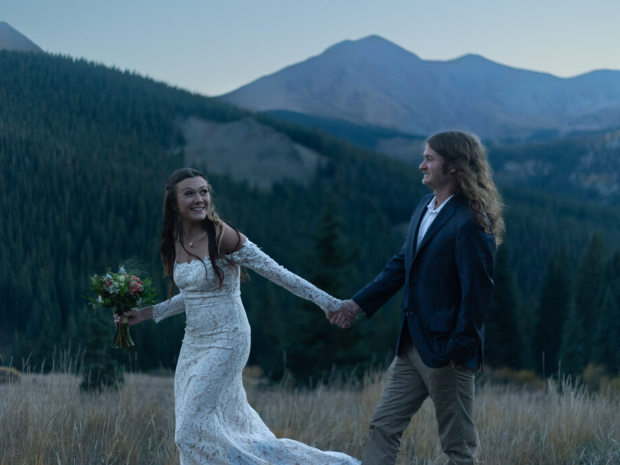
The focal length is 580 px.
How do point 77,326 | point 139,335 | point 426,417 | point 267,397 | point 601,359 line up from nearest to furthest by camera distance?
point 426,417, point 267,397, point 77,326, point 139,335, point 601,359

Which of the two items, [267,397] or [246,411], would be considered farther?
[267,397]

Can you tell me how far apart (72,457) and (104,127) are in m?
32.2

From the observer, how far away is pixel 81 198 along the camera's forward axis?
24.5 meters

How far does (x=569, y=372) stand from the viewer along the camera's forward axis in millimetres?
30951

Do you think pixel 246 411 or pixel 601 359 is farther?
pixel 601 359

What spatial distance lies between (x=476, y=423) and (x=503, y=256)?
30.5 m

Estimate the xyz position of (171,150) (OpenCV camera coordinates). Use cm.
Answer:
(-1779, -1052, 7465)

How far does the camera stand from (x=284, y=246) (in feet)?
224

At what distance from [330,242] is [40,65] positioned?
646 inches

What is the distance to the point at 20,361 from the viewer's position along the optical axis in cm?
841

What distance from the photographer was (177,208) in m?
3.95

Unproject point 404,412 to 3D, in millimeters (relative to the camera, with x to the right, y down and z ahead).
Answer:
(569, 1081, 3465)

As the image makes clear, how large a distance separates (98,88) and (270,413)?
24393mm

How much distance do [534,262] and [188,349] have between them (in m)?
74.1

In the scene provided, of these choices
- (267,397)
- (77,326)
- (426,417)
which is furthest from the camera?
(77,326)

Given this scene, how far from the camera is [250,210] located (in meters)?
78.1

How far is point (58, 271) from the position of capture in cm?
1411

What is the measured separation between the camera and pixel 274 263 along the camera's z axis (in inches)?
161

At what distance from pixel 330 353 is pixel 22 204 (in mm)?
16558

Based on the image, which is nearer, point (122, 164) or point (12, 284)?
point (12, 284)

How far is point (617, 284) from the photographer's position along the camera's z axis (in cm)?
3628

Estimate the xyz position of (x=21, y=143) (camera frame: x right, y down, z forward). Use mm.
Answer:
(-5574, -1709, 11240)
